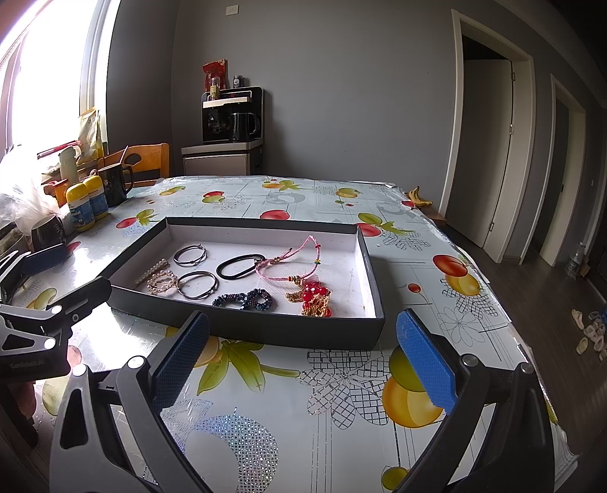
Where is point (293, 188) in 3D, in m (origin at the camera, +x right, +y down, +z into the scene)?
(-0.018, -0.158, 0.599)

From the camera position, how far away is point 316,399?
14.6 centimetres

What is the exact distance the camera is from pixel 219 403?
0.137 metres

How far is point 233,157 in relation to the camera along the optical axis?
110.3 centimetres

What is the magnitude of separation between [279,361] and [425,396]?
0.411ft

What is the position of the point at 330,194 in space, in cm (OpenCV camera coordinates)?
(7.3, -13.3, 55.8)

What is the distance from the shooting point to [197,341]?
87mm

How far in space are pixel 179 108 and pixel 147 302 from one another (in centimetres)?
166.2

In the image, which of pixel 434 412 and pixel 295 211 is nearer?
pixel 434 412

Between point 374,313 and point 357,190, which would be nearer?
point 374,313

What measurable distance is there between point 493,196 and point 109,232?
8.737 feet

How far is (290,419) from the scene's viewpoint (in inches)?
5.15

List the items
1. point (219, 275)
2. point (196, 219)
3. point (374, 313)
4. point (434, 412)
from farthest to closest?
point (196, 219)
point (219, 275)
point (374, 313)
point (434, 412)

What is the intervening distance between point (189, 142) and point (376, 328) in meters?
1.697

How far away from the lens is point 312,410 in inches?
5.43

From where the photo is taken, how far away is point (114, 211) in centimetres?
47.5

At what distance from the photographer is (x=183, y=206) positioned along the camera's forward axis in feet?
1.584
